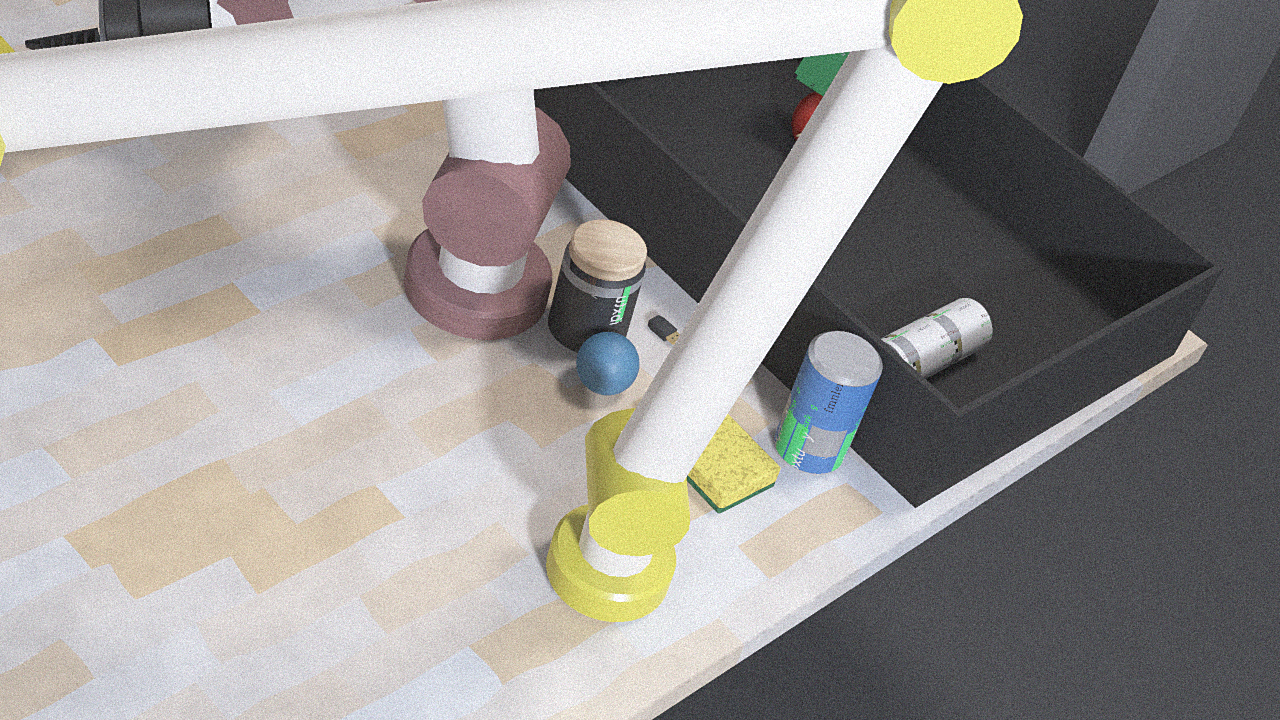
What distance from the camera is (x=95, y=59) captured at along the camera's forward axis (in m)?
1.137

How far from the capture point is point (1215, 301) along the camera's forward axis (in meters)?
3.034

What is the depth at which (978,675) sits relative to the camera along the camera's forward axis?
7.784 feet

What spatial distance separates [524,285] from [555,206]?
16.8 cm

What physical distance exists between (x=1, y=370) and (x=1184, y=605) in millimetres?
1642

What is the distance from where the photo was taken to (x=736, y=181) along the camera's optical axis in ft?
6.344

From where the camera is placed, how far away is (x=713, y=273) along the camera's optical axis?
1757 millimetres

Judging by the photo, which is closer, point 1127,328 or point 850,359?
point 850,359

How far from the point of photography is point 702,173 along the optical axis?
6.335ft

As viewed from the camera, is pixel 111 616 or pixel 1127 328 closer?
pixel 111 616

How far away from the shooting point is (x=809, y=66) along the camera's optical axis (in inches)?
75.74

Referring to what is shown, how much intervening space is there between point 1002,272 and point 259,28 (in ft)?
3.261

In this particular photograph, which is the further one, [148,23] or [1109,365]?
[1109,365]

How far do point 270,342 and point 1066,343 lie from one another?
0.783m

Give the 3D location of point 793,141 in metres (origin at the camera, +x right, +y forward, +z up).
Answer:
(0.165, 2.004, 0.235)

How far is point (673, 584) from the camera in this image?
1538 mm

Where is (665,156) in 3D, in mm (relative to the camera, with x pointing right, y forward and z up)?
(24, 1750, 191)
